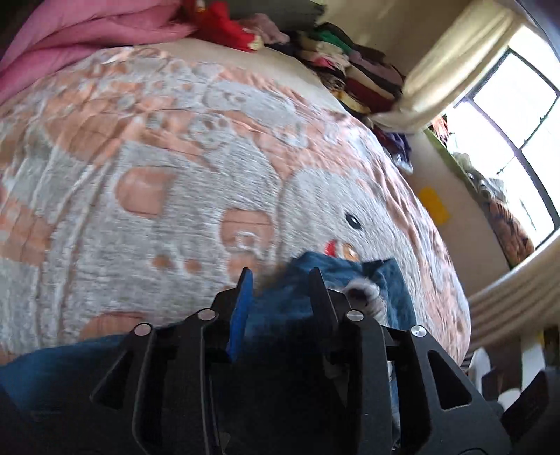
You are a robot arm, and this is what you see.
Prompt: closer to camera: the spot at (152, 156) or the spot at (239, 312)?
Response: the spot at (239, 312)

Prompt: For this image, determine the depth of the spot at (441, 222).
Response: about 1318 mm

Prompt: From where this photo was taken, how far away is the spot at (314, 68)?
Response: about 1263 mm

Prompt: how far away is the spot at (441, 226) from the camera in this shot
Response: about 1316 mm

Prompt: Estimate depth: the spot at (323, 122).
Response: about 448 mm

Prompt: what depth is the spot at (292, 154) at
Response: about 287 mm

